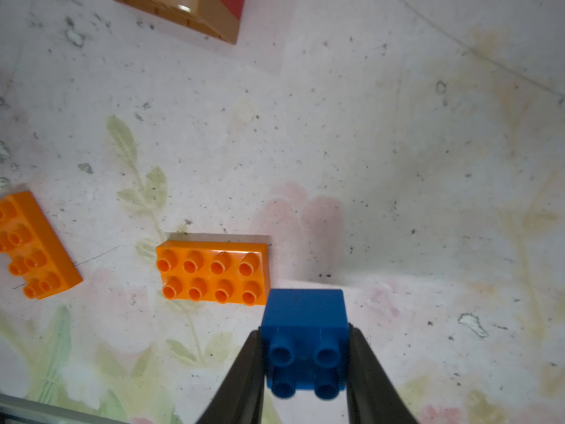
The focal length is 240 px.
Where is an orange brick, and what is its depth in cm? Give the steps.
Position in the image: (221, 272)
Edges: (160, 271), (269, 274)
Size in pixels = √((269 − 160)² + (274 − 271)²) = 109 px
Actual size ≈ 6.1 cm
Depth = focal length × actual size / size in pixels = 240 × 6.1 / 109 = 13.4 cm
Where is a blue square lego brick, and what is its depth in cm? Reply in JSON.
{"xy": [303, 327], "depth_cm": 8.4}
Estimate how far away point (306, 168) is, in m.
0.120
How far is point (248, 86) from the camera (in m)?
0.114
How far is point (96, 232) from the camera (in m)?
0.152
